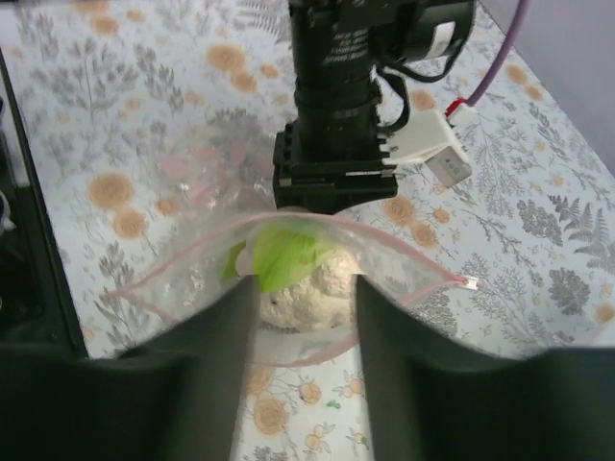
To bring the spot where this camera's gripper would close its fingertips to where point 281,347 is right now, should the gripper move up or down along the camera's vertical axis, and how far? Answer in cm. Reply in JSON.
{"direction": "down", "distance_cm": 8.3}

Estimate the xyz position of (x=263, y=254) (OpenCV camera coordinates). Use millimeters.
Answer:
(-33, 15, 283)

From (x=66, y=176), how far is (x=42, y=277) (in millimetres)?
99

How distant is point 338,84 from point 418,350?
0.219 metres

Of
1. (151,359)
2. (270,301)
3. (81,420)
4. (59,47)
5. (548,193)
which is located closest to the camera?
(81,420)

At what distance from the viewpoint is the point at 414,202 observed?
0.444 metres

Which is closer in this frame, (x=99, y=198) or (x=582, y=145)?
(x=99, y=198)

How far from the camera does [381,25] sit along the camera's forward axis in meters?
0.238

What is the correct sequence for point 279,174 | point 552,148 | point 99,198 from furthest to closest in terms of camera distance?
point 552,148 > point 99,198 > point 279,174

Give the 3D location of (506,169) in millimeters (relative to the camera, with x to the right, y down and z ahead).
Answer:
(267, -88, 504)

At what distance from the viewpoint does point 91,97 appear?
1.299ft

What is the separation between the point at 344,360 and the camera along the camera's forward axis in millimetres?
353

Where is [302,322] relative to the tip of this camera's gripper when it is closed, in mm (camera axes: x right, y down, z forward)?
(-3, 49, 146)

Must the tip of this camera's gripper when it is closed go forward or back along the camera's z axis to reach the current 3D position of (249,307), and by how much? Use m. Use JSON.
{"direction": "back", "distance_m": 0.031}

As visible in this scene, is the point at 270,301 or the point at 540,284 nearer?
the point at 270,301

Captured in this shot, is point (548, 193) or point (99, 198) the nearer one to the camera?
point (99, 198)

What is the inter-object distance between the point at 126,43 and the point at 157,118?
11.2cm

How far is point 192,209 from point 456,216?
303 millimetres

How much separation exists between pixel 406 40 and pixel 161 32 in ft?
1.117

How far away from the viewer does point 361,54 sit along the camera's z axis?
0.799 feet

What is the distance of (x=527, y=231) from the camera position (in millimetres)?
469

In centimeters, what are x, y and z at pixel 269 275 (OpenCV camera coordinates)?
(-2.8, 2.9, 27.2)

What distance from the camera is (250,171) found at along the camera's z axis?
40.7 cm

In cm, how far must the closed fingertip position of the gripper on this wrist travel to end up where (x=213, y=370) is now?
7.7

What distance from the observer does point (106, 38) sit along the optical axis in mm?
430

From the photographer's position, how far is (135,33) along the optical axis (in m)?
0.443

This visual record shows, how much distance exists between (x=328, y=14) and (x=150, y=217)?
0.243 m
